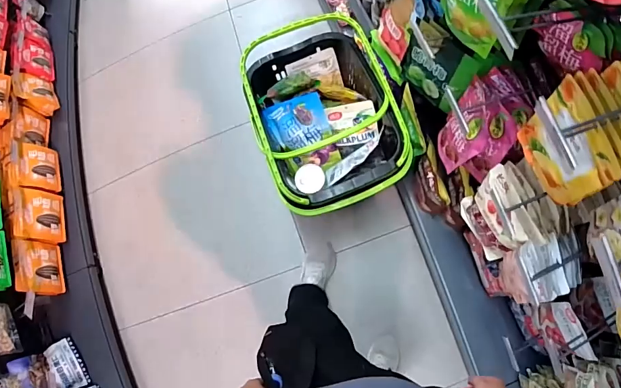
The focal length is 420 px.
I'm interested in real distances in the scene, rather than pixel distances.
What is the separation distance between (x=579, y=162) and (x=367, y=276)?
89.8 centimetres

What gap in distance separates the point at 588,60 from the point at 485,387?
2.017 ft

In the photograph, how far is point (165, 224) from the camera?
61.45 inches

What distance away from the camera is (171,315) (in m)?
1.451

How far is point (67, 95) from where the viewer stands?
161.3cm

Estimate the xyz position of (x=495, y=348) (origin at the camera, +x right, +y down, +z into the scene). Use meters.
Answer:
(0.582, 0.497, 1.173)

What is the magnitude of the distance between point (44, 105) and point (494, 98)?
1666mm

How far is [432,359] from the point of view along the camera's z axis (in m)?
1.326

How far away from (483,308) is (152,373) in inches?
46.57

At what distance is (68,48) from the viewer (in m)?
1.666

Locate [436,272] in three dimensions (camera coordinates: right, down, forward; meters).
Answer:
(0.399, 0.250, 1.264)

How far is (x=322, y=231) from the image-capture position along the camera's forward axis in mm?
1440

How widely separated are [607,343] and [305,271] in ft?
3.124

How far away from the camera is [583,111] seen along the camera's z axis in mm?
505

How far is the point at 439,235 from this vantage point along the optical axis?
1.263 m

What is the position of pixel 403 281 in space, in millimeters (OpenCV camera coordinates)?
(307, 292, 1347)

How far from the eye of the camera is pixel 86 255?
1.432 m
